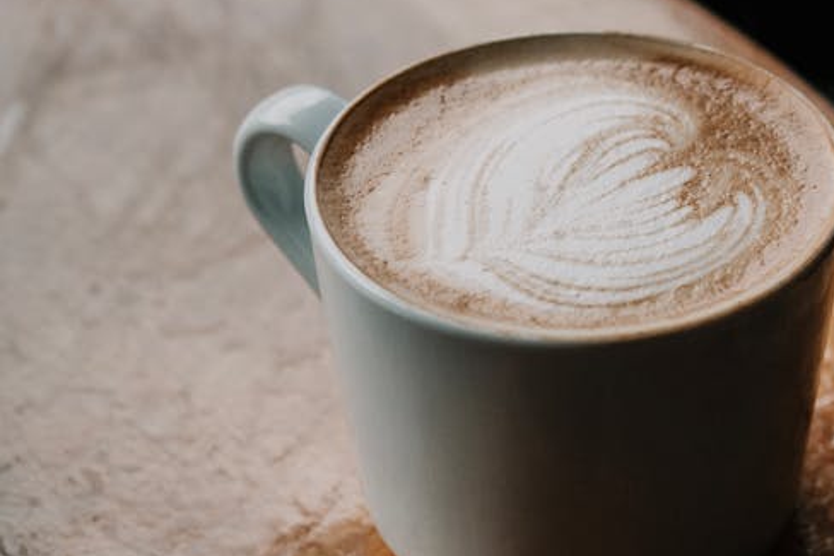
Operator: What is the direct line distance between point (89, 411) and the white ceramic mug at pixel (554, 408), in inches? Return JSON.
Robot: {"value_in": 5.2}
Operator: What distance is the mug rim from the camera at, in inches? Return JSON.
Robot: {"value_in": 17.9}
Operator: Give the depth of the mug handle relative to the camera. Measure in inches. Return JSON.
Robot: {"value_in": 19.9}
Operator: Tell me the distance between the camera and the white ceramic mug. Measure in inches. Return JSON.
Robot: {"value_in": 18.0}
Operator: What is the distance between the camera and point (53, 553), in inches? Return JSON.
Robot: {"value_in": 20.5}
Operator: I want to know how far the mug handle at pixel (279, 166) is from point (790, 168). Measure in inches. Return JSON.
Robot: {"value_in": 3.6}
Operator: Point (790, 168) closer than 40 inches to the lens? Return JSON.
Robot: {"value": true}
